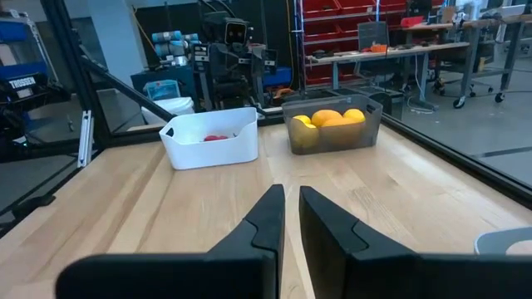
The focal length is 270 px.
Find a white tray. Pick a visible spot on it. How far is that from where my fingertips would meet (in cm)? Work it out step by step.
Where the fingertips would meet: pixel (293, 197), depth ≈ 10.9 cm
White tray: pixel (193, 154), depth ≈ 53.2 cm
Ahead = object depth - fingertip depth = 53.2 - 10.9 = 42.3 cm
Right of the fingertips ≈ -15.6 cm
Down from the fingertips ≈ -1.4 cm
Total distance = √(ahead² + right² + down²) = √(42.3² + (-15.6)² + (-1.4)²) = 45.1 cm
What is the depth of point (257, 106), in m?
0.754
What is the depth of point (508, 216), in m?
0.333
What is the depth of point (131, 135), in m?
0.736
